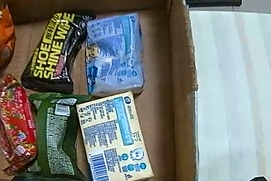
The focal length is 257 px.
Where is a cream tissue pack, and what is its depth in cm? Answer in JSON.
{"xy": [116, 141], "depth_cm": 24.2}
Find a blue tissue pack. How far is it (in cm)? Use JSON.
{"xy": [116, 52], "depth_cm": 28.1}
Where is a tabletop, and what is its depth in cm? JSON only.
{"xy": [257, 89], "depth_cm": 30.9}
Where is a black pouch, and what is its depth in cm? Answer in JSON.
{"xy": [57, 52], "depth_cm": 29.6}
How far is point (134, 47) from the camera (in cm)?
27.1
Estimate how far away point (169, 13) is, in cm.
30.6
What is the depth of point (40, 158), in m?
0.246
